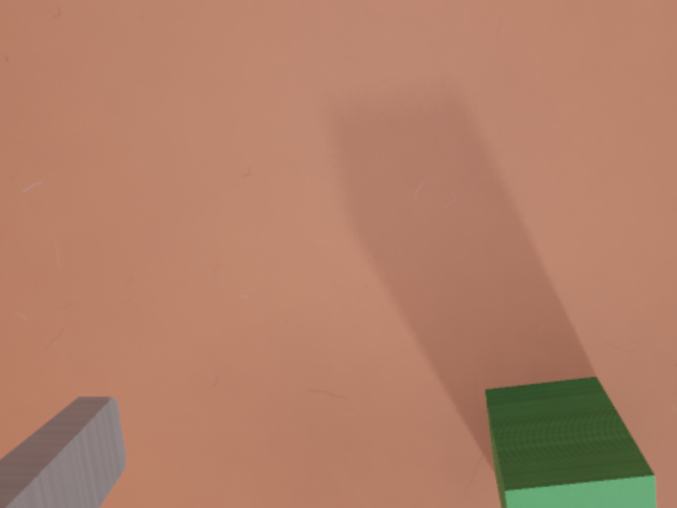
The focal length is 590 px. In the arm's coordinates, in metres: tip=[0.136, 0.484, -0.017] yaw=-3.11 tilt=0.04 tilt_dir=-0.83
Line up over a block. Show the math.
Block: at (564, 448)
Spot straight below the gripper: (410, 313)
Offset right in the image ≈ 0.034 m
Offset up in the image ≈ -0.019 m
Image right, in the arm's axes = (cos(yaw), sin(yaw)) = (cos(-3.11), sin(-3.11)) = (-1.000, -0.032)
Image up, in the arm's axes = (-sin(yaw), cos(yaw)) = (0.032, -1.000)
Move = offset right × image right + offset up × image up = 0.034 × (-1.000, -0.032) + (-0.019) × (0.032, -1.000) = (-0.035, 0.018) m
Goal = tip + move = (0.136, 0.484) + (-0.035, 0.018) = (0.101, 0.502) m
Length of the move = √((-0.035)² + 0.018²) = 0.039 m
Lined up before the move (within 0.02 m)? 0.039 ≥ 0.02, so no
